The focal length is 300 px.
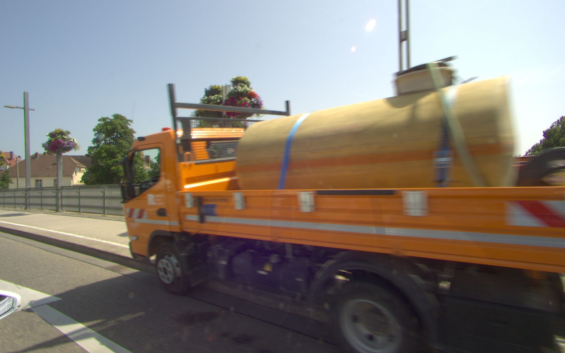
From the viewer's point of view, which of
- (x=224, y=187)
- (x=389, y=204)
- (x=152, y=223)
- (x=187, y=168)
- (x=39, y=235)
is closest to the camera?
(x=389, y=204)

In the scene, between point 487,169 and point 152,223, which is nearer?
point 487,169

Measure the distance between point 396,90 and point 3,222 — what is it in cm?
1464

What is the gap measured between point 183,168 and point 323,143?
1.63 m

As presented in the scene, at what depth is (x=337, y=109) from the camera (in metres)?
3.13

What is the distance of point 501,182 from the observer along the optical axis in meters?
2.05

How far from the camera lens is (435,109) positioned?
234 centimetres

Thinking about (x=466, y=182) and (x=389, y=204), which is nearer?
(x=389, y=204)

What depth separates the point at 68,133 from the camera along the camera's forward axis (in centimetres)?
1539

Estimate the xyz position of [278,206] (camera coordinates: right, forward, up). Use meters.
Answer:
(-0.04, 2.55, -0.24)

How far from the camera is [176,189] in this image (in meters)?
3.68

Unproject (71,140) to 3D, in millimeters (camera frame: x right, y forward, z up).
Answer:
(-10805, 15270, 1765)

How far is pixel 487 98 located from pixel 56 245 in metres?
9.11

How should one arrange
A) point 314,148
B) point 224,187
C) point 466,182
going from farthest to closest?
1. point 224,187
2. point 314,148
3. point 466,182

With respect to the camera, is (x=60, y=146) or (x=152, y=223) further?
(x=60, y=146)

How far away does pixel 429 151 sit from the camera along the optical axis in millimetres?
2229

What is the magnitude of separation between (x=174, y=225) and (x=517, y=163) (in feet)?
11.4

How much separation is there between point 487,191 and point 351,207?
0.93 metres

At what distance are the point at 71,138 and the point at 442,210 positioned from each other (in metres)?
18.2

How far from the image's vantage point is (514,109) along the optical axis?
2.15 meters

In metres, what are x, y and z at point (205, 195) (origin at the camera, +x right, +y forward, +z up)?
(-0.92, 3.57, -0.22)

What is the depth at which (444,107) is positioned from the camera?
7.53ft

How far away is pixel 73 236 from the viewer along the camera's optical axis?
25.1 ft
